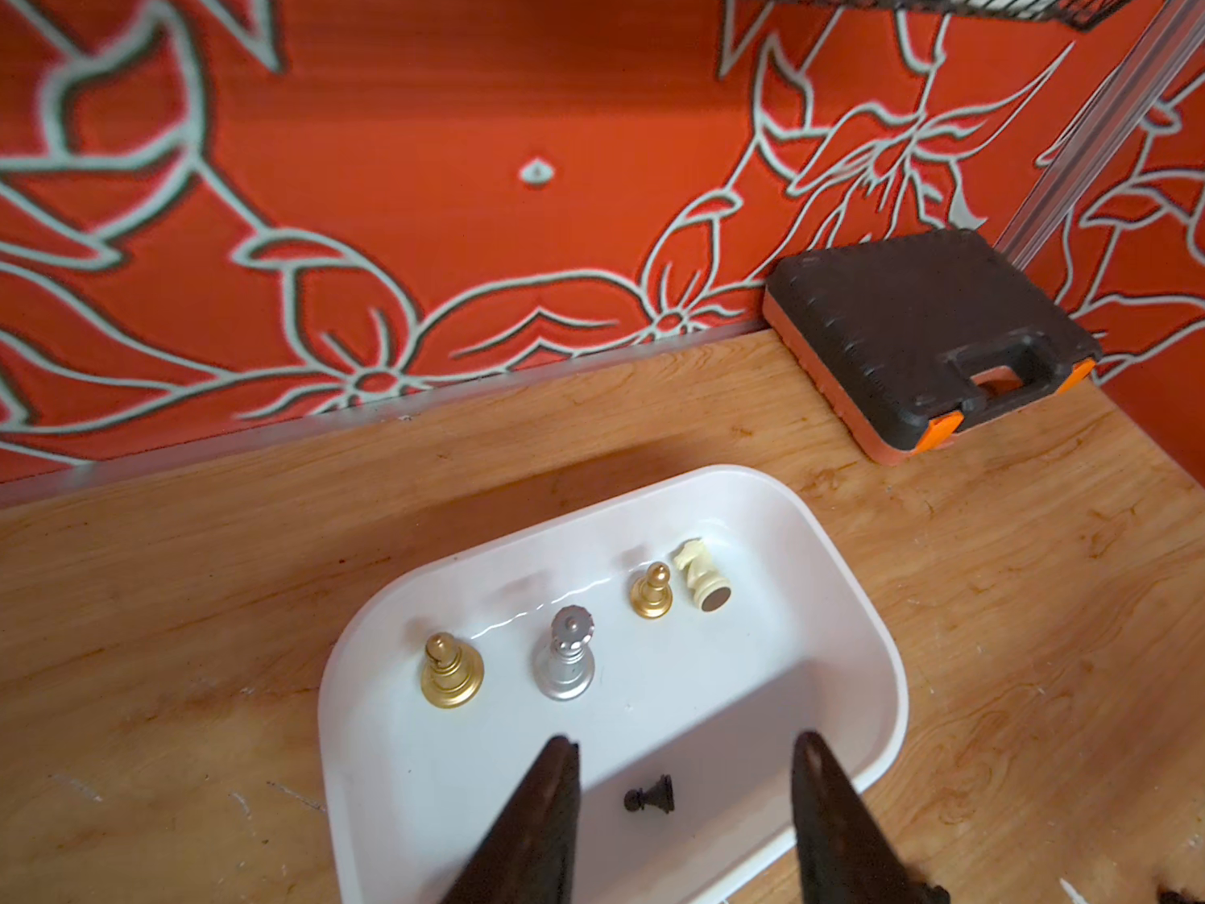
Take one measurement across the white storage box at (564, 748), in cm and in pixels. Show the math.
Physical span ≈ 24.6 cm
Endpoints: (329, 830), (891, 636)
Apparent span = √((891 - 329)² + (830 - 636)²) = 595 px
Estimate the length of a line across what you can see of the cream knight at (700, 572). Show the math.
Physical span ≈ 4.4 cm
Endpoints: (685, 541), (718, 607)
Apparent span = √((718 - 685)² + (607 - 541)²) = 74 px
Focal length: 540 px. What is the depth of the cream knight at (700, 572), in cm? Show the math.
Depth = focal length × physical span / apparent span = 540 × 4.4 / 74 = 32.1 cm
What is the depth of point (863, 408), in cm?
41.6
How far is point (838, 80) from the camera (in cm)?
38.6
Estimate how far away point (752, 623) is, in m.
0.330
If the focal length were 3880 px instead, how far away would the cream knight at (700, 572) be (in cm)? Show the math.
Depth = focal length × physical span / apparent span = 3880 × 4.4 / 74 = 230.7 cm
